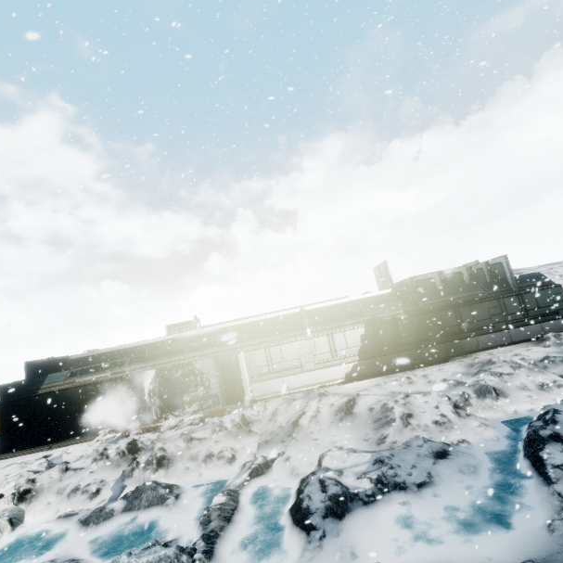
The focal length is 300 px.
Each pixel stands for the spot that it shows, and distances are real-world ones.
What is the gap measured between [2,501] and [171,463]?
5824 mm

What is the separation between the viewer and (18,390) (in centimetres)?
1753

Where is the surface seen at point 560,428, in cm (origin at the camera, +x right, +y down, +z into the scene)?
(811, 430, 847)

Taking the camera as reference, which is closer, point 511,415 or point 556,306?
point 511,415

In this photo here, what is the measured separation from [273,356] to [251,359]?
120 centimetres

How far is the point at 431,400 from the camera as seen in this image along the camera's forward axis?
37.0ft

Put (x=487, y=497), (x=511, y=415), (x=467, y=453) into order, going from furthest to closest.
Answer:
(x=511, y=415) > (x=467, y=453) > (x=487, y=497)

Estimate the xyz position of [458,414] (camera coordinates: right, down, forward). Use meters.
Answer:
(6.28, 4.75, 10.39)

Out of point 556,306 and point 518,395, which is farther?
point 556,306

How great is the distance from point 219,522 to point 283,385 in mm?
8722

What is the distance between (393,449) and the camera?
932 cm

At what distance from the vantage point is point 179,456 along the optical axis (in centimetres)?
1179

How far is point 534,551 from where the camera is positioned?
5122mm

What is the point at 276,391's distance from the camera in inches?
638

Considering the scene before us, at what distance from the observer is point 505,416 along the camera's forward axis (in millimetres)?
10384

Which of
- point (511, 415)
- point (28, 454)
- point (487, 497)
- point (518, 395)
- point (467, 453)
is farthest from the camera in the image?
point (28, 454)

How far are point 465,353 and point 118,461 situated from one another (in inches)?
689

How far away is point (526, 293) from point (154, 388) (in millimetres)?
21436

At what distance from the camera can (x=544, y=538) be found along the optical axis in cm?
534

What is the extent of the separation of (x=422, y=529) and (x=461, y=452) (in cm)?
315

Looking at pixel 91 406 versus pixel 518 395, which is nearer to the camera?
pixel 518 395

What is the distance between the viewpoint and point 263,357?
16.5m

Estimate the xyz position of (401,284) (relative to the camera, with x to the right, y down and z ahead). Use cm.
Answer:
(836, 30, 2060)
